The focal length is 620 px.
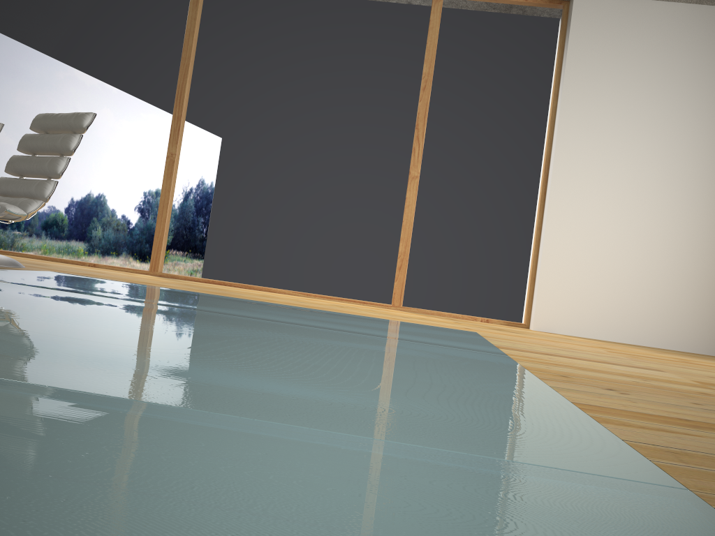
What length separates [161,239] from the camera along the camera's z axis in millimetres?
4766

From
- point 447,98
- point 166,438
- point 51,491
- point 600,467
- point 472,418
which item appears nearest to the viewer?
point 51,491

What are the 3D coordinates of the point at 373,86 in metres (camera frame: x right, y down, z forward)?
(0.12, -1.24, 4.71)

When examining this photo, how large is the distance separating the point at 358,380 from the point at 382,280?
3371 mm

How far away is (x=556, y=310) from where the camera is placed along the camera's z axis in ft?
14.3

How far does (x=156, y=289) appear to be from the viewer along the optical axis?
3.23 m

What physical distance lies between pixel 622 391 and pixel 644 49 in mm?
3541

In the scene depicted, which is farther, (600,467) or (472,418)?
(472,418)

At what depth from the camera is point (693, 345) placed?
4266 mm

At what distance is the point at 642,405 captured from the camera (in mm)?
1458

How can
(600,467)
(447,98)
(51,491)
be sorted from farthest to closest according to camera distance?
1. (447,98)
2. (600,467)
3. (51,491)

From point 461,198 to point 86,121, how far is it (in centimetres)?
259

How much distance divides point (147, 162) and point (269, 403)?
428 centimetres

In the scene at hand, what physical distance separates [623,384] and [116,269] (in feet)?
13.1

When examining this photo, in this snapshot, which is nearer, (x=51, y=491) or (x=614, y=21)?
(x=51, y=491)

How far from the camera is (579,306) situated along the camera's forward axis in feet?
14.3

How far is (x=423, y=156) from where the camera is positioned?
465 cm

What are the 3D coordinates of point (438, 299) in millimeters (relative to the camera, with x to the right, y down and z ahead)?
(597, 373, 4583)

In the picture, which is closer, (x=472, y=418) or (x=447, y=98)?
(x=472, y=418)

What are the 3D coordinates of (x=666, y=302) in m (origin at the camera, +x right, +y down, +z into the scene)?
(2.14, 0.37, 4.30)

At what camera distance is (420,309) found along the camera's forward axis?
180 inches

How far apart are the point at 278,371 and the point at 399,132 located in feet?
12.0

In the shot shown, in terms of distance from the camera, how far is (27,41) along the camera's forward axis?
4977 millimetres
